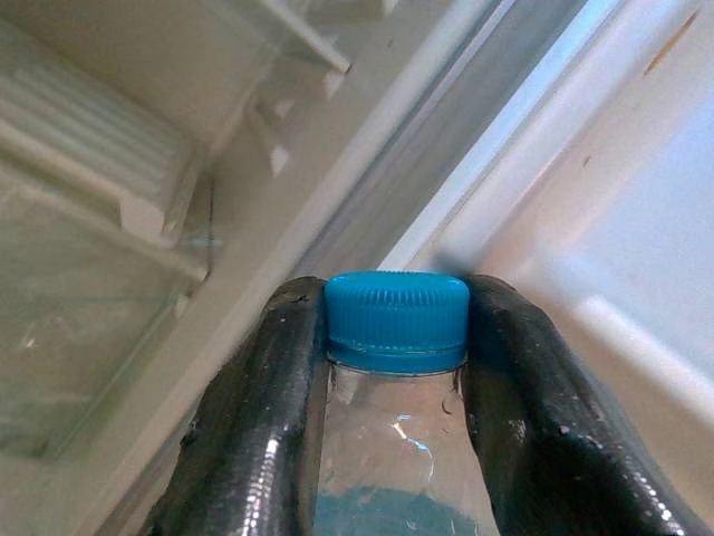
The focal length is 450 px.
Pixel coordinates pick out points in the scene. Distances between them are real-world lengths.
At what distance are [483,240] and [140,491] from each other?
0.871 ft

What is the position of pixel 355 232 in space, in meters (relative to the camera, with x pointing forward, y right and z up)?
(0.206, 0.000, 0.013)

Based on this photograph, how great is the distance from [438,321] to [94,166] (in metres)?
0.277

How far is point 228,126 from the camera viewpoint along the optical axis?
0.520 m

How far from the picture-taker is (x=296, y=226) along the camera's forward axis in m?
0.245

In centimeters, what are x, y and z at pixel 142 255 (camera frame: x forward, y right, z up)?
(31.8, -15.2, 0.4)

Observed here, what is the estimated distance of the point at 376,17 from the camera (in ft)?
0.934

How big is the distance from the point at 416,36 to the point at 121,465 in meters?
0.319

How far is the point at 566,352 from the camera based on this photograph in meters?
0.067

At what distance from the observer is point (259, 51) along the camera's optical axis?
50.3 centimetres

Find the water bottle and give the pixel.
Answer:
(395, 446)

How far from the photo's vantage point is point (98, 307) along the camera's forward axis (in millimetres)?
333

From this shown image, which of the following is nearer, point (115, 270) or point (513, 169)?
point (513, 169)

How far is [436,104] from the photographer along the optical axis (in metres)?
0.196

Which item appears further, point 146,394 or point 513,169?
point 146,394

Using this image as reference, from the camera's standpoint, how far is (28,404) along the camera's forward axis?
35.9 cm

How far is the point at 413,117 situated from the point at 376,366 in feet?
0.493
